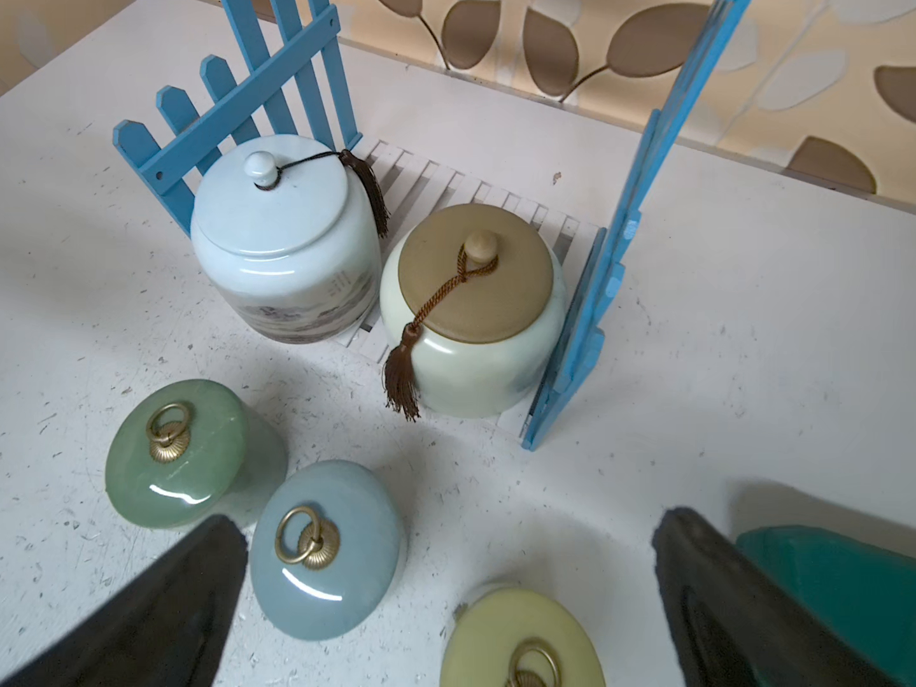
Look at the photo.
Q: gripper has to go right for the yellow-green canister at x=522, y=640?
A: yes
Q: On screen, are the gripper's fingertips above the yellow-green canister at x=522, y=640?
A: yes
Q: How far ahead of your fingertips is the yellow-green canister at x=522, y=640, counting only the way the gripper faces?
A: 5.4 centimetres
